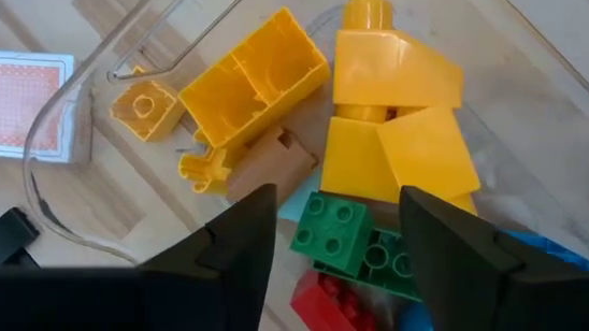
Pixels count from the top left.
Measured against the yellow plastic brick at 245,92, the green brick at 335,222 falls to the right in the image.
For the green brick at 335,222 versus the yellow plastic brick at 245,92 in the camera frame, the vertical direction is down.
